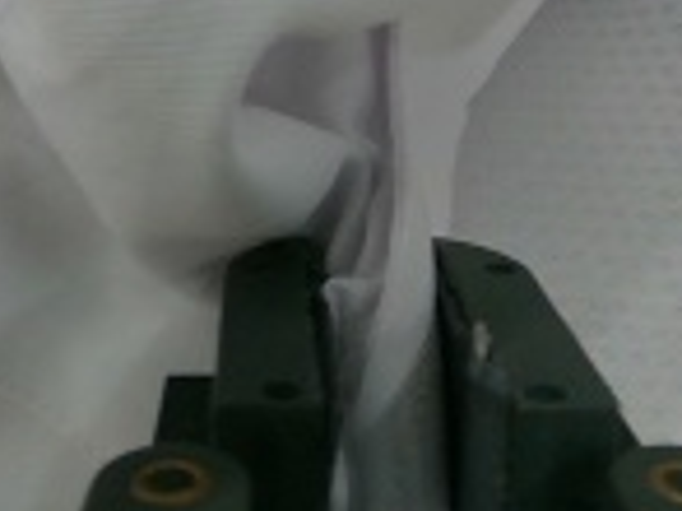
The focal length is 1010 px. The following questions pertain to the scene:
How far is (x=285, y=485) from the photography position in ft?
0.261

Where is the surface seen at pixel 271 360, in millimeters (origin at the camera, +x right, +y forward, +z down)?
(-6, 84, 9)

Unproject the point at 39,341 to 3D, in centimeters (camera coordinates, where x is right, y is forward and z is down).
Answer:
(-4.0, 13.3, 1.2)

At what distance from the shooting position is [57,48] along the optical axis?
0.088 m

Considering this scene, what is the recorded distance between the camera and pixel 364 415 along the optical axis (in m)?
0.097

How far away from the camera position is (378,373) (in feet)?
0.323

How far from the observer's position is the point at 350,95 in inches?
4.78

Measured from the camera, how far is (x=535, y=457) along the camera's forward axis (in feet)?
0.260

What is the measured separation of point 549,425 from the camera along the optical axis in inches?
3.09

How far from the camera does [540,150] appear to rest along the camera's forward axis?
0.535ft

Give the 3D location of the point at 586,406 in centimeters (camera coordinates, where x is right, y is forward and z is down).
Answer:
(1.9, 7.8, 1.2)

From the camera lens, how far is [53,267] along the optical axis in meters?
0.134
